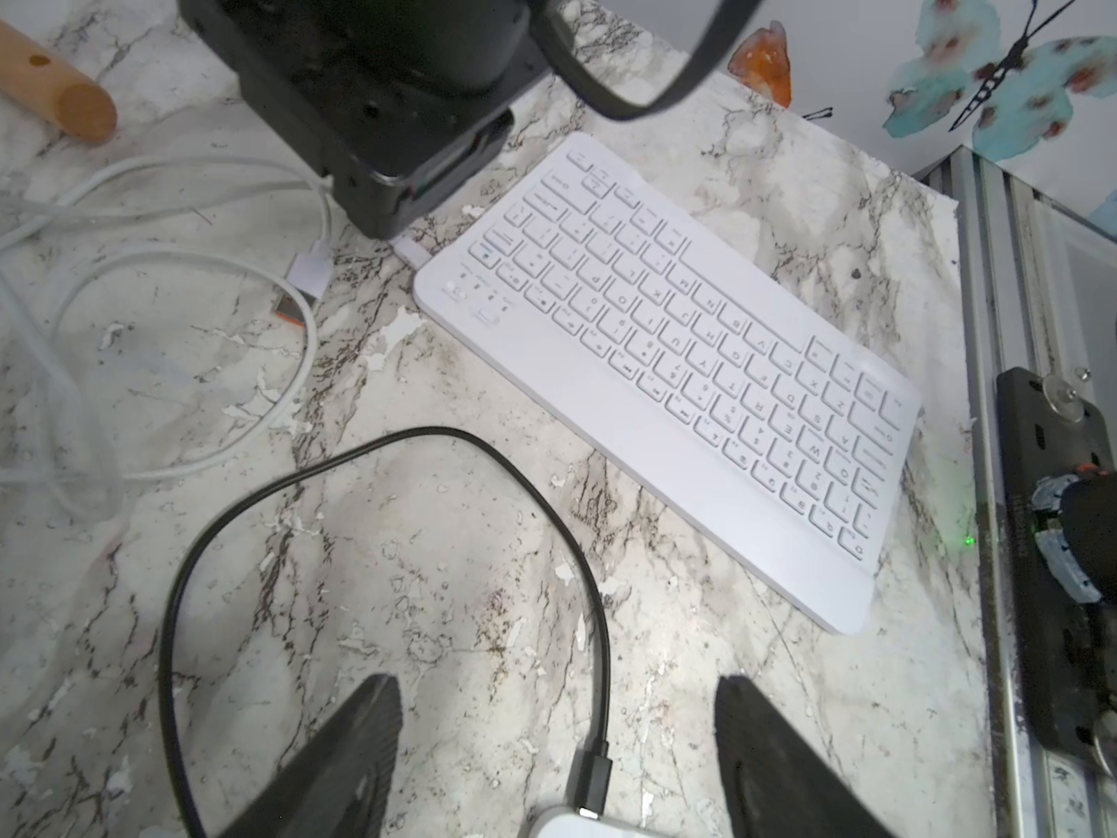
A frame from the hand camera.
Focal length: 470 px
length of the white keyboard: 24.9 cm
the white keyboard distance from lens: 23.6 cm
